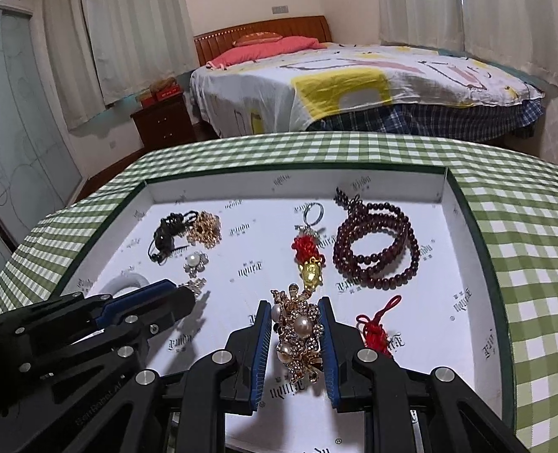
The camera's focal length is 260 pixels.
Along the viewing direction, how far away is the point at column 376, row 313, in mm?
approximately 135 mm
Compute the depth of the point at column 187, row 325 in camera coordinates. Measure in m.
approximately 0.157 m
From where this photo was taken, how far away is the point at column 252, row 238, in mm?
approximately 210 mm
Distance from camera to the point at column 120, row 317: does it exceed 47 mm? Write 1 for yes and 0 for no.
1
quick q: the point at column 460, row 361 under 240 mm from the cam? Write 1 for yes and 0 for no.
1
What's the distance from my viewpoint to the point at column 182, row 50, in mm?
approximately 1752 mm
